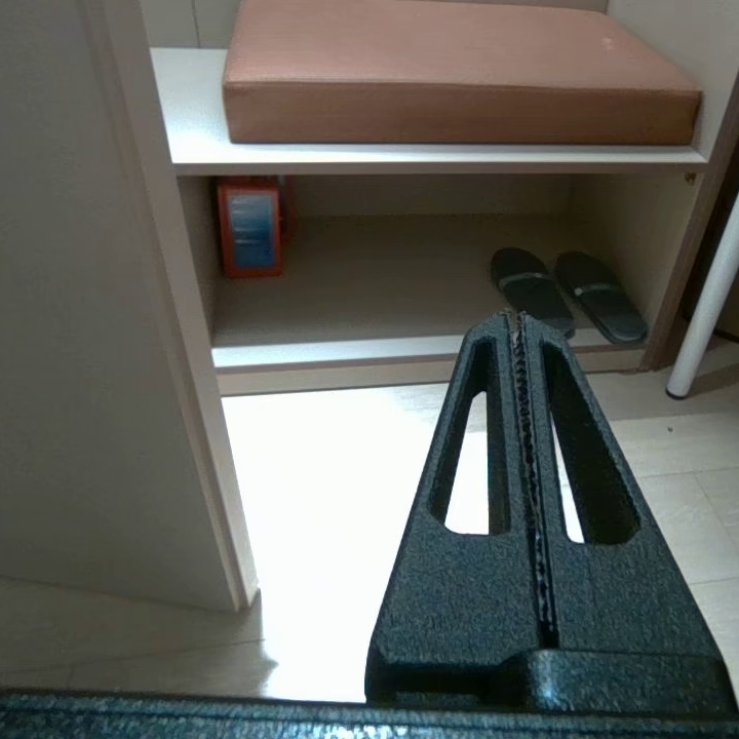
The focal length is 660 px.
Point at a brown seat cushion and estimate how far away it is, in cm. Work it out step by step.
Pixel: (351, 70)
Edges: (226, 70), (684, 73)
Apparent size = √((684 - 226)² + (73 - 70)²) = 458 px
Actual size ≈ 68.7 cm
Distance from the camera = focal length × actual size / apparent size = 660 × 68.7 / 458 = 99.0 cm
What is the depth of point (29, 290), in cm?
53.6
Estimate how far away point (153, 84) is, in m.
0.455
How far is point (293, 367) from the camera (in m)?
1.137
